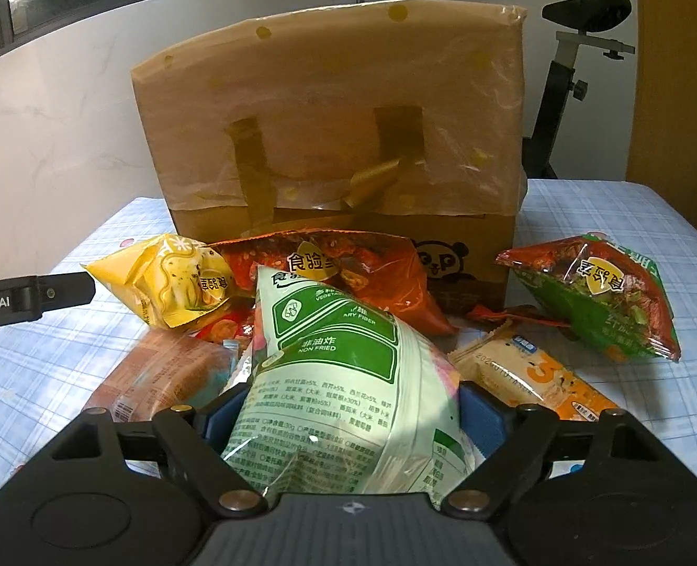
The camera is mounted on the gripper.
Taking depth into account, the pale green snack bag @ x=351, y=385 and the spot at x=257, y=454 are 1.2 inches apart.
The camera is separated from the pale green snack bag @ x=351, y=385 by 4.1 inches.
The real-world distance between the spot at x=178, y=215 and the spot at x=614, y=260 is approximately 13.7 inches.
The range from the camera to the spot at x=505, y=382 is 7.9 inches.
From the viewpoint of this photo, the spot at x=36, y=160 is 32.2 inches away.
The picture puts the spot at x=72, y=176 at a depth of 36.0 inches.
